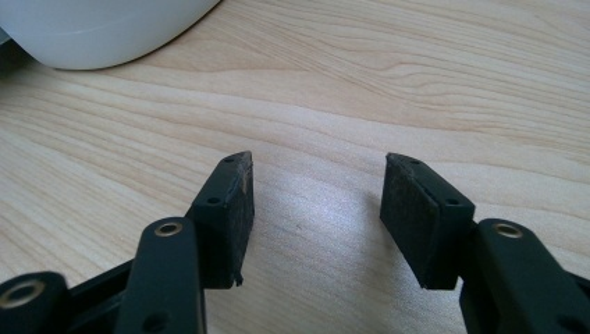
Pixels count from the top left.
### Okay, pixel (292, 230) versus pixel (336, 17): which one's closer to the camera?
Pixel (292, 230).

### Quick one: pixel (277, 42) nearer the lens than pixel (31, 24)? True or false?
False.

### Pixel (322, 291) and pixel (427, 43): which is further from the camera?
Pixel (427, 43).

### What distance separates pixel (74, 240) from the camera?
4.1 inches.

